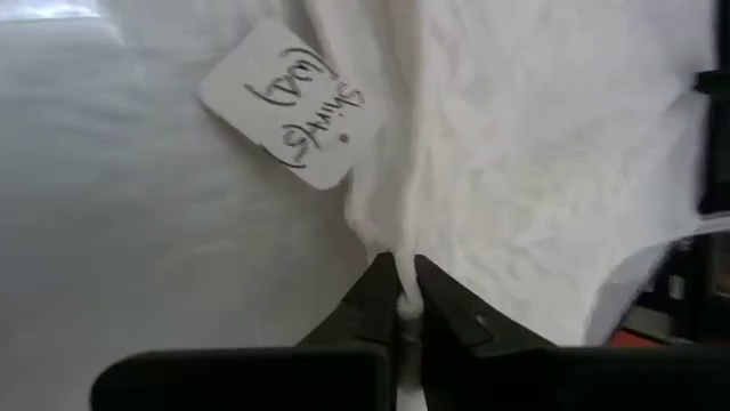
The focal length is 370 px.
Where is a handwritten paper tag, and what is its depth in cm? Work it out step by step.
Pixel: (291, 103)
Edges: (230, 53), (360, 159)
Span in pixels = √((360 - 230)² + (159 - 53)²) = 168 px
Actual span ≈ 5.8 cm
Depth = focal length × actual span / span in pixels = 370 × 5.8 / 168 = 12.8 cm
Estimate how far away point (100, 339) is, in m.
0.10
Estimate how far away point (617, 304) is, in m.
0.38
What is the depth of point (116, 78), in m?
0.10
